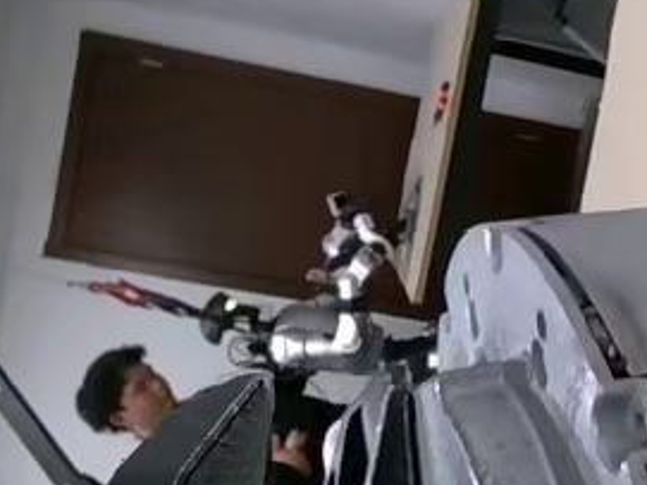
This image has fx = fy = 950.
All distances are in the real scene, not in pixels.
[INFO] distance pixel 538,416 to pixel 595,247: 17 millimeters
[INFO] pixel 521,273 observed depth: 89 millimeters
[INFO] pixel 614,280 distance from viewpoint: 79 millimeters
